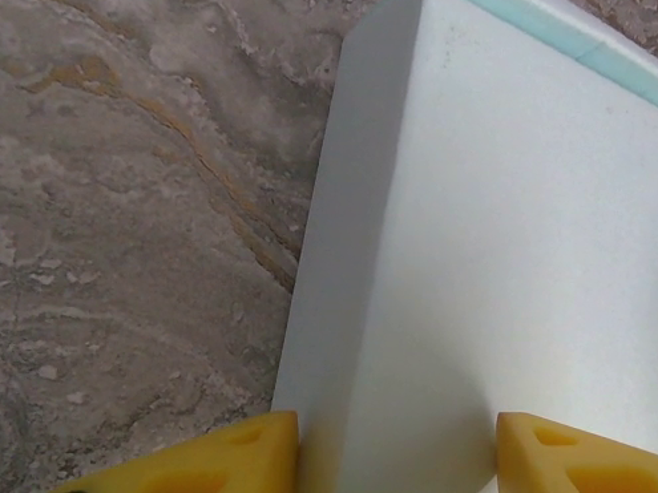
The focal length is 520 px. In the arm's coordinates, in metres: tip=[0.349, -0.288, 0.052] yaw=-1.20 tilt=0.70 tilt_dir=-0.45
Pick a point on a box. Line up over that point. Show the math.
Box: at (543, 234)
Going straight down, the gripper lands at: (396, 442)
Error right in the image ~ 0.027 m
Error up in the image ~ 0.038 m
Image right, in the arm's axes = (cos(yaw), sin(yaw)) = (cos(-1.20), sin(-1.20)) = (0.362, -0.932)
Image up, in the arm's axes = (-sin(yaw), cos(yaw)) = (0.932, 0.362)
Move = error right * image right + error up * image up = 0.027 * (0.362, -0.932) + 0.038 * (0.932, 0.362) = (0.045, -0.011) m
New position = tip + move = (0.349, -0.288) + (0.045, -0.011) = (0.394, -0.299) m
Distance to move = sqrt(0.045**2 + (-0.011)**2) = 0.046 m
Lined up to begin with (within 0.02 m)? 0.046 >= 0.02, so no
